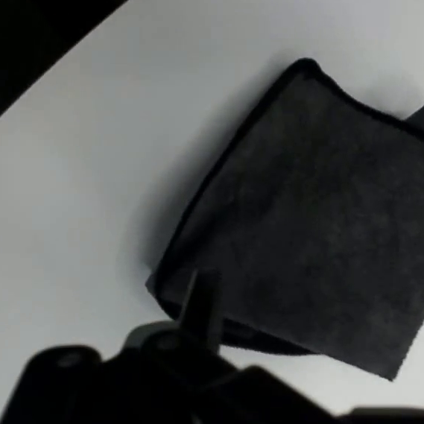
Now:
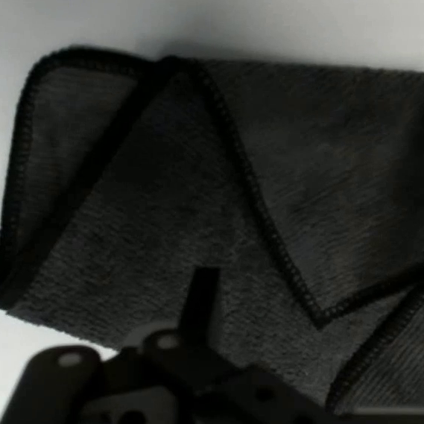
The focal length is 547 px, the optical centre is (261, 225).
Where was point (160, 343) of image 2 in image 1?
on the gripper
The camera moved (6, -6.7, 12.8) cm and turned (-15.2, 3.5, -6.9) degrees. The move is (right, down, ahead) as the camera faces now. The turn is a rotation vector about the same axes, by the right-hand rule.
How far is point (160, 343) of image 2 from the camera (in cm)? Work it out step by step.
In image 1: it moves with the camera, so can't triangulate
Estimated depth ≈ 11.3 cm
